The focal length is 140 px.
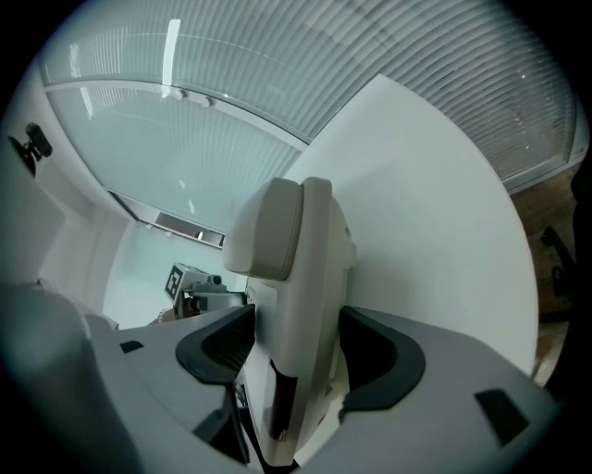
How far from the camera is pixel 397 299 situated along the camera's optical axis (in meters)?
0.08

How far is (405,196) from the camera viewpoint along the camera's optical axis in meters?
0.10

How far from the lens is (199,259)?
167.9cm

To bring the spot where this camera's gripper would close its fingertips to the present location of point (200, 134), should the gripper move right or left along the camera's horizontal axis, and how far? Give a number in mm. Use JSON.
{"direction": "left", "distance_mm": 348}

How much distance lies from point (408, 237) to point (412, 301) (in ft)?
0.15

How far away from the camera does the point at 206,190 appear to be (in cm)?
67.5

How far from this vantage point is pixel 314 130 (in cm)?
36.6

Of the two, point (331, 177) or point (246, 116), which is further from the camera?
point (246, 116)

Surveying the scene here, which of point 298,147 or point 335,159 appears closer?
point 335,159

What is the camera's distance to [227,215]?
88.0 centimetres

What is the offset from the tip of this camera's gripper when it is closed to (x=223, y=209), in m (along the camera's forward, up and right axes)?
(0.723, 0.215, -0.461)

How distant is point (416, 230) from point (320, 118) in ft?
1.36

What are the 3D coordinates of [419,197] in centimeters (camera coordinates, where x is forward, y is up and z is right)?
(8.7, 2.9, 9.7)

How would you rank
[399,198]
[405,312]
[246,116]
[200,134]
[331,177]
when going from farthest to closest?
[200,134], [246,116], [331,177], [399,198], [405,312]

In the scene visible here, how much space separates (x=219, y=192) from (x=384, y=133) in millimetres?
766

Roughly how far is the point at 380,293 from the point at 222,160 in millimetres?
655

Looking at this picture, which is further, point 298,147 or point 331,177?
point 298,147

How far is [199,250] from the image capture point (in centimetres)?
170.7

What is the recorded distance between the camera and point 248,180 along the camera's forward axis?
1.953 feet

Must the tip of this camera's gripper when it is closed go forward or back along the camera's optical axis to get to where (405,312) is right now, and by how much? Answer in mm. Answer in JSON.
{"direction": "back", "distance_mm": 33}

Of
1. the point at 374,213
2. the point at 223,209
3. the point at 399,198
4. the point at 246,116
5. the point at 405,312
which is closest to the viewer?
the point at 405,312

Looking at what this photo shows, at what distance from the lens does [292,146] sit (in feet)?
1.40

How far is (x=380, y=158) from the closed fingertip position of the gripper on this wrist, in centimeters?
17.4

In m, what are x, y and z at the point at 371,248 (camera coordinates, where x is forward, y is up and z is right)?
(0.120, -0.013, 0.070)

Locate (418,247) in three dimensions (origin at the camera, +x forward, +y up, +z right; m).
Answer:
(0.081, -0.009, 0.088)

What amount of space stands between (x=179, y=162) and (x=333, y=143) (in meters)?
0.69

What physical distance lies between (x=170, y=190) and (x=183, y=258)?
1302mm
